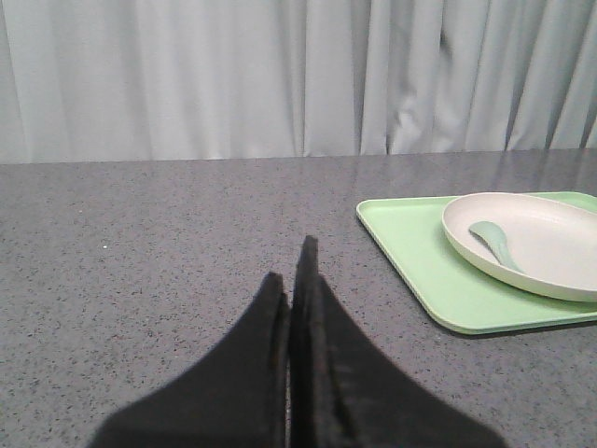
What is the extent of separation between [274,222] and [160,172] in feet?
0.806

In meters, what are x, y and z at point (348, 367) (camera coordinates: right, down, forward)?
(0.008, 0.027, 0.076)

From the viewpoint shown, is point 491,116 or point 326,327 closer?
point 326,327

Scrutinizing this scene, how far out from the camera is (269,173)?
0.746 meters

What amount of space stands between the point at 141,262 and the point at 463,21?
0.668 m

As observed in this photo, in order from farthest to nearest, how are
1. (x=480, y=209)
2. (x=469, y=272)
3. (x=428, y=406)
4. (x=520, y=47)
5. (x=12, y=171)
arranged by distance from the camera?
(x=520, y=47) → (x=12, y=171) → (x=480, y=209) → (x=469, y=272) → (x=428, y=406)

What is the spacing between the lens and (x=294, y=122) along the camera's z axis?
0.802m

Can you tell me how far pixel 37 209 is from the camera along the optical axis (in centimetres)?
58.7

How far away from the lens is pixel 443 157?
870mm

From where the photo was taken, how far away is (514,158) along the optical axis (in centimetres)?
88.5

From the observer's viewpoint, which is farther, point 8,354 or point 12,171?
point 12,171

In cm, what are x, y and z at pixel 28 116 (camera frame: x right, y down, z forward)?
(-40.8, -13.1, 69.6)

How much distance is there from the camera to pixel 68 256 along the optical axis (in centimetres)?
49.2

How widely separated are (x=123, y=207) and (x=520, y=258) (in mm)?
491

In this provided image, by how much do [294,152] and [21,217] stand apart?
0.436 metres

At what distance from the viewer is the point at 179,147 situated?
2.549 feet

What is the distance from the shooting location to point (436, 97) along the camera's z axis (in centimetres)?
85.5

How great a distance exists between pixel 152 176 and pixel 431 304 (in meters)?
0.461

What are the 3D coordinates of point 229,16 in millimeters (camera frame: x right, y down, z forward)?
(-108, -287, 706)

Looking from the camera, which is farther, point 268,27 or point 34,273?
point 268,27

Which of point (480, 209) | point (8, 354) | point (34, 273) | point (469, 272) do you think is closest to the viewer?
point (8, 354)

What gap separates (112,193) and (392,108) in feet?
1.656

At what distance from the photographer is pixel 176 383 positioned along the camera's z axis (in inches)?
2.70
